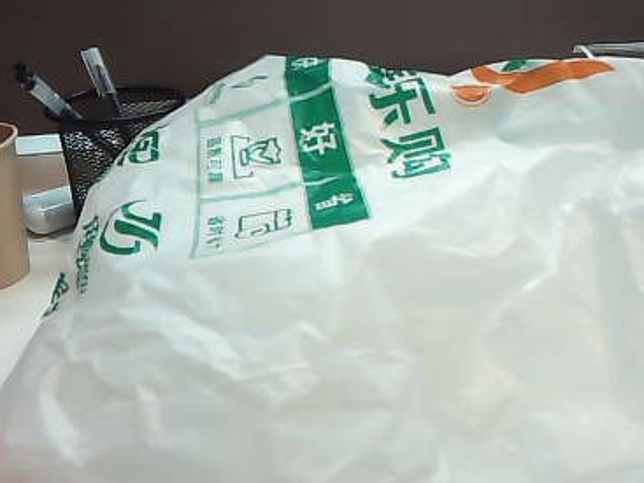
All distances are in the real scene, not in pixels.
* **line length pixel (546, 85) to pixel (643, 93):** 45 millimetres
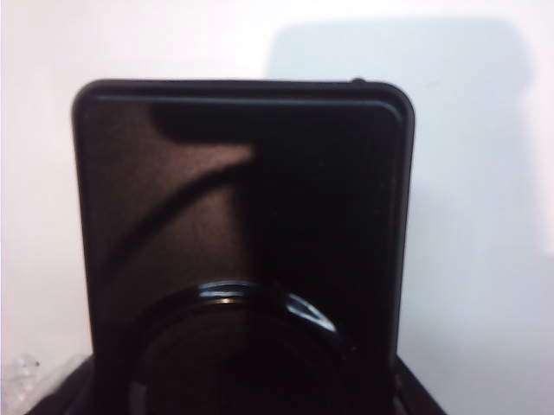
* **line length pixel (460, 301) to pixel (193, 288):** 93 millimetres
